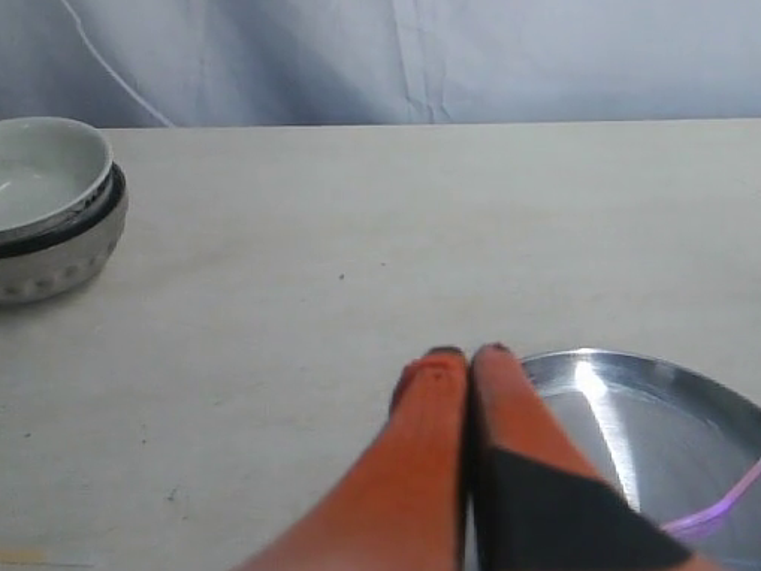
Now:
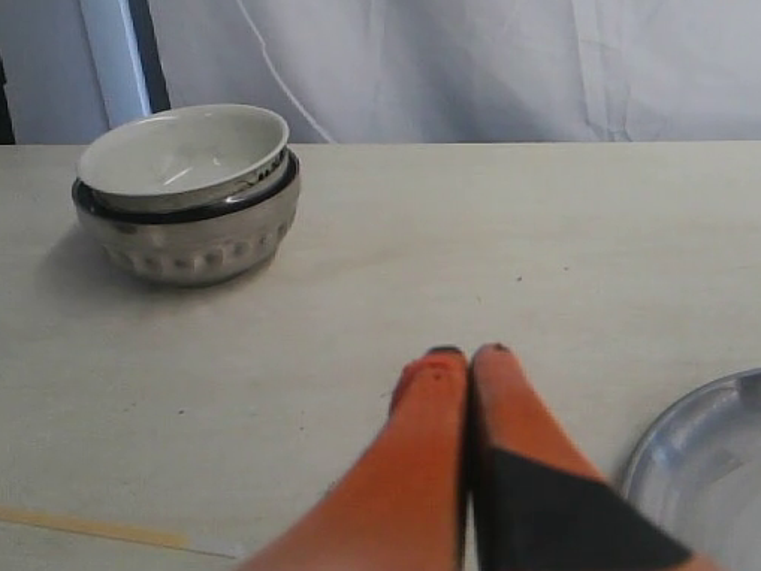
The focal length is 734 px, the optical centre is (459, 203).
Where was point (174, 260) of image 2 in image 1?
[5, 289]
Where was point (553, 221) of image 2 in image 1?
[373, 212]
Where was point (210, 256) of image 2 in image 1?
[41, 282]
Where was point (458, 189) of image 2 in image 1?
[286, 178]
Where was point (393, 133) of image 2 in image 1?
[221, 108]
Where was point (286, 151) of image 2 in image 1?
[111, 173]
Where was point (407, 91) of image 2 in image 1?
[233, 69]
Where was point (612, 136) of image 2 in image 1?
[430, 112]
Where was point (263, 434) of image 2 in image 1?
[109, 451]
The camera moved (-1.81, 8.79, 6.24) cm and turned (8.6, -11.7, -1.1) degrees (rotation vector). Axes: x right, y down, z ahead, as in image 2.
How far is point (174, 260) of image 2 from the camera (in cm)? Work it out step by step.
Same point in image 1: (5, 289)
Lens distortion: small
Corrected for the turn = (5, 289) rotated by (-8.6, 11.7, 1.1) degrees = (180, 383)
Parallax in y = 383 - 260 = 123 px
Pixels from centre = 383 - 203 = 180 px
Depth = (focal length * move down - pixels from centre * move ahead) / parallax = (734 * 8.79 - 180 * 6.24) / 123 = (6451.86 - 1123.2) / 123 = 5328.66 / 123 = 43.3 cm
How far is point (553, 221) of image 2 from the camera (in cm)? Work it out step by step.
Same point in image 1: (373, 212)
Lens distortion: small
Corrected for the turn = (373, 212) rotated by (-8.6, 11.7, 1.1) degrees = (522, 323)
Parallax in y = 323 - 221 = 102 px
Pixels from centre = 323 - 203 = 120 px
Depth = (focal length * move down - pixels from centre * move ahead) / parallax = (734 * 8.79 - 120 * 6.24) / 102 = (6451.86 - 748.8) / 102 = 5703.06 / 102 = 55.9 cm
